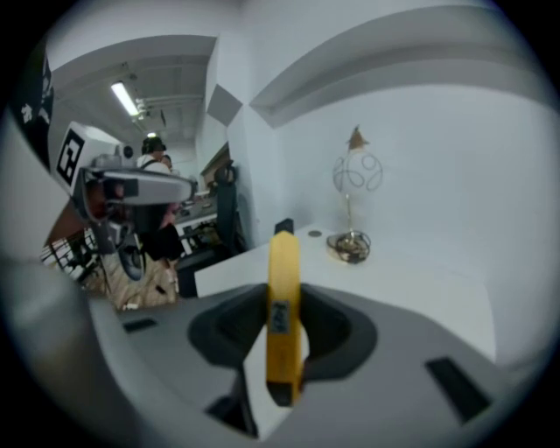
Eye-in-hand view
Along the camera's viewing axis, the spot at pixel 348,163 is 278 millimetres out.
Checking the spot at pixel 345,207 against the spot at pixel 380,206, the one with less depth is the spot at pixel 380,206.
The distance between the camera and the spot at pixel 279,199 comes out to 901 millimetres.
